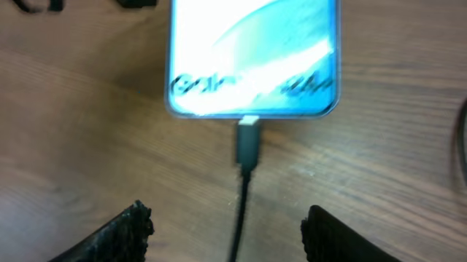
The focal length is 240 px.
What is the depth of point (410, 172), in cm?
23.3
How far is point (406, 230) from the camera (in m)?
0.22
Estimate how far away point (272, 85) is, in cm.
10.2
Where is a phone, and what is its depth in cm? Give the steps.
Location: (253, 55)
Opposite edges: (167, 59), (340, 59)
Apparent span = 340 - 167 = 173 px
Actual span ≈ 7.5 cm
Distance = focal length * actual span / apparent span = 240 * 7.5 / 173 = 10.4 cm
